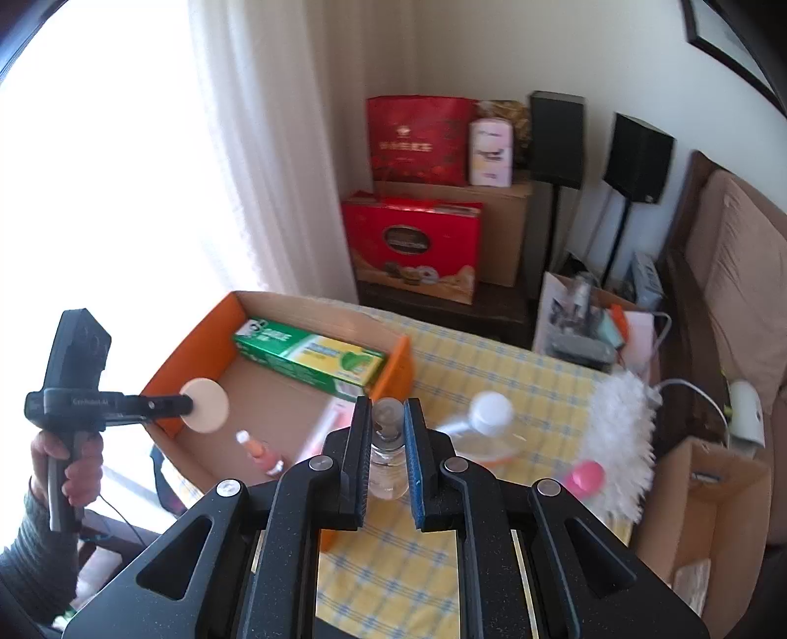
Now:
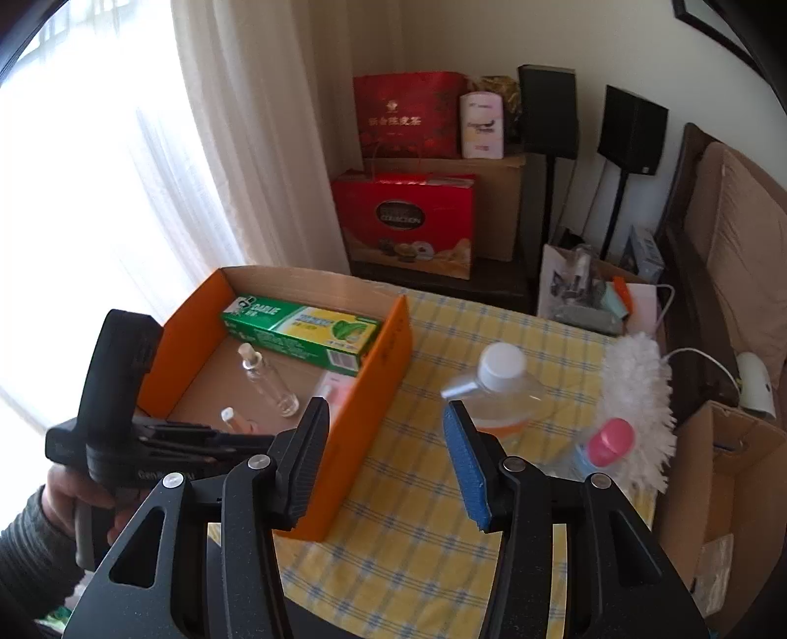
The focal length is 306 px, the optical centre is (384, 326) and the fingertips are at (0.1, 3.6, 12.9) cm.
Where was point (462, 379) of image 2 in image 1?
[455, 421]
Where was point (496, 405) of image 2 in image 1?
[484, 441]
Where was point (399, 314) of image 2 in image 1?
[403, 353]
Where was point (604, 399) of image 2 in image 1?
[588, 434]
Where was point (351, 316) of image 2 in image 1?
[358, 347]
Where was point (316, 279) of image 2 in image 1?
[326, 310]
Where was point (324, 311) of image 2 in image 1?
[333, 341]
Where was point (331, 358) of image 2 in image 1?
[338, 386]
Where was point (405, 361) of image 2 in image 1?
[406, 394]
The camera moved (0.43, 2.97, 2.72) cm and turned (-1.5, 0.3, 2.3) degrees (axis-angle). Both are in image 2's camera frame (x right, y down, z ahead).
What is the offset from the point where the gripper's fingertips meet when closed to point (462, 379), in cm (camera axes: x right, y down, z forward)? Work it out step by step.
Same point in image 1: (455, 421)
Lens distortion: too large to triangulate
Estimated depth ≈ 20.6 cm
Right of the camera ≈ 5.4 cm
Down from the camera ≈ 3.7 cm
Offset = (right, down, depth) - fingertips = (5.4, 3.7, 20.6) - (0.1, 3.6, 12.9) = (5.3, 0.1, 7.7) cm
Between the fingers? no
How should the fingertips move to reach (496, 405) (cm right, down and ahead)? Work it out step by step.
Same point in image 1: (484, 441)
Lens distortion: too large to triangulate
Estimated depth ≈ 19.1 cm
Right of the camera ≈ 7.5 cm
Down from the camera ≈ 5.3 cm
Offset = (right, down, depth) - fingertips = (7.5, 5.3, 19.1) - (0.1, 3.6, 12.9) = (7.4, 1.7, 6.2) cm
Between the fingers? no
